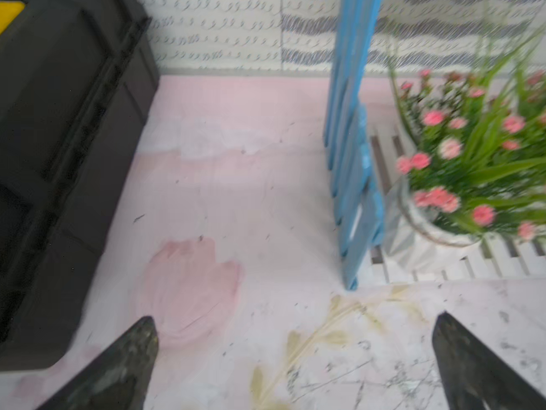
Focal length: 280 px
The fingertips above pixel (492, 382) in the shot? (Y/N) Y.
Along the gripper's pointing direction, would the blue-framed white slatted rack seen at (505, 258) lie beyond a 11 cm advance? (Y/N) Y
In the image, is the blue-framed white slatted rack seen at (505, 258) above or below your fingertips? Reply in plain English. In the image, the blue-framed white slatted rack seen at (505, 258) is above the fingertips.
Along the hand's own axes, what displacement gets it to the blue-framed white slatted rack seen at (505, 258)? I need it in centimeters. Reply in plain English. Move 23.5 cm right, 13.3 cm down and 17.7 cm forward.
